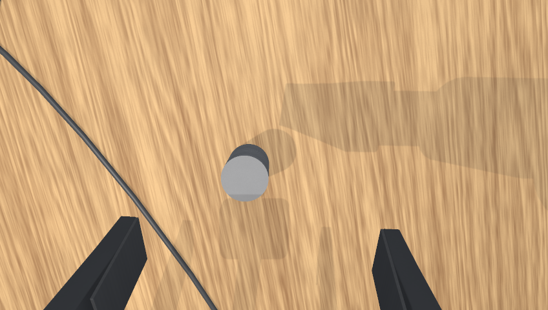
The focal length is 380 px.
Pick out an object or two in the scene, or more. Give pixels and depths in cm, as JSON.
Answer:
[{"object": "cylinder", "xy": [245, 173], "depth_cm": 24.7}]

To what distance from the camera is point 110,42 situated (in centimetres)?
27.3

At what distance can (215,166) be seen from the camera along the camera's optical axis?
0.29 meters

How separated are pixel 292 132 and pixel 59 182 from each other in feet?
0.61

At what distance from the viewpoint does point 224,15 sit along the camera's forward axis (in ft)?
0.88

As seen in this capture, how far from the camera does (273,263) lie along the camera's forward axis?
30.8cm

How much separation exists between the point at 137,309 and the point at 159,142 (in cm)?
14.5

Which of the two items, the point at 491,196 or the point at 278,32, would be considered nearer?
the point at 278,32

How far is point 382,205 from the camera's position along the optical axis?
0.30m

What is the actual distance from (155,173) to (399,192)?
0.630ft

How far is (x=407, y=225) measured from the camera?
0.990 ft

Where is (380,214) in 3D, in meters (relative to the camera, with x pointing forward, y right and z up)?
(0.300, 0.085, -0.048)

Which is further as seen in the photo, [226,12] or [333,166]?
[333,166]

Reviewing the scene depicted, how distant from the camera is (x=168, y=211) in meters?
0.30

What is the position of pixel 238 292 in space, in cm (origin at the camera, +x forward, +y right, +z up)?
(31.3, -2.9, -11.5)

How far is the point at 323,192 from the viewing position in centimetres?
29.6

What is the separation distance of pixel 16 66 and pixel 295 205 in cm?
23.0
